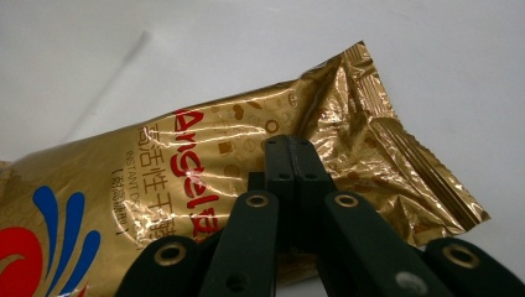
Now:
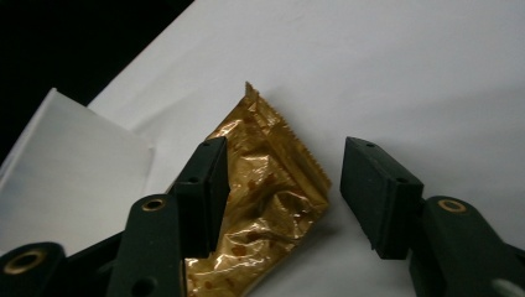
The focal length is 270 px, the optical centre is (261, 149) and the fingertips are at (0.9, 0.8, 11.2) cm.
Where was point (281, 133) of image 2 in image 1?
[396, 130]
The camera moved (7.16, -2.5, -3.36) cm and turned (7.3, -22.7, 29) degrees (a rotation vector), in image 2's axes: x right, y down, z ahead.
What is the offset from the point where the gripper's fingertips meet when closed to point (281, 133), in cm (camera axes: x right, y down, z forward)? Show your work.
In image 1: (396, 130)
Lens distortion: small
Without the rotation = (396, 130) rotated by (-7.3, 22.7, -29) degrees = (533, 47)
Disparity in x = 533 - 281 = 252 px
Pixels from centre = 533 - 261 = 272 px
Depth = (focal length * move right - pixels from centre * move ahead) / disparity = (270 * 7.16 - 272 * (-3.36)) / 252 = (1933.2 - (-913.92)) / 252 = 2847.12 / 252 = 11.3 cm
Right of the camera = (x - centre x) * depth / focal length = (281 - 261) * 11.3 / 270 = 0.8 cm
Down from the camera = (y - centre y) * depth / focal length = (133 - 149) * 11.3 / 270 = -0.7 cm
From the fingertips = (right, down, depth) - fingertips = (0.8, -0.7, 11.3) - (0.9, 0.8, 11.2) = (-0.1, -1.5, 0.1) cm
Would the fingertips close on that exact spot? maybe
